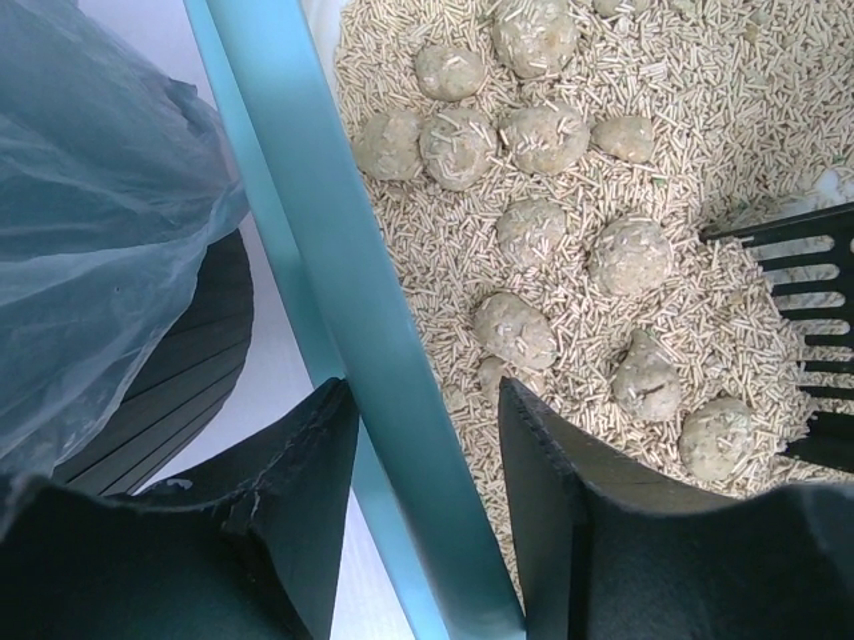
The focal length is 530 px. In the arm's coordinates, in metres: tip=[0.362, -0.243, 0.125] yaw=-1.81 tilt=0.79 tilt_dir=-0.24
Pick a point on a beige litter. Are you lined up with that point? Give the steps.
Beige litter: pixel (749, 112)
Spot straight below the gripper: (427, 388)
Offset right in the picture ≈ 0.134 m
Offset up in the picture ≈ 0.102 m
Picture right, in the arm's axes = (cos(yaw), sin(yaw)) = (cos(-1.81), sin(-1.81)) = (-0.237, -0.972)
Picture up, in the arm's axes = (-sin(yaw), cos(yaw)) = (0.972, -0.237)
Move = offset right × picture right + offset up × picture up = 0.134 × (-0.237, -0.972) + 0.102 × (0.972, -0.237) = (0.067, -0.154) m
Goal = tip + move = (0.362, -0.243) + (0.067, -0.154) = (0.429, -0.397) m
Length of the move = √(0.067² + (-0.154)²) = 0.168 m
Lined up (within 0.02 m)? 0.168 ≥ 0.02, so no
